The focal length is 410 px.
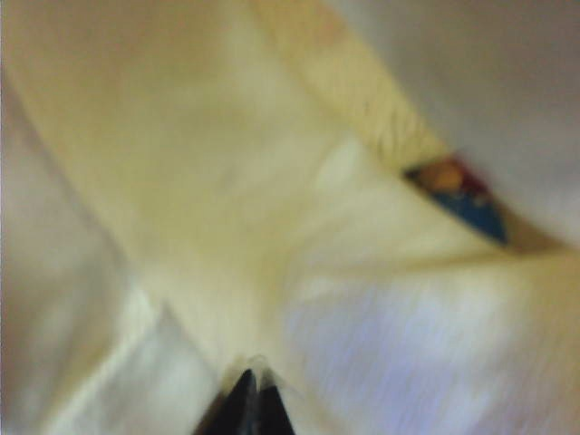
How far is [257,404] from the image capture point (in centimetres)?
8.1
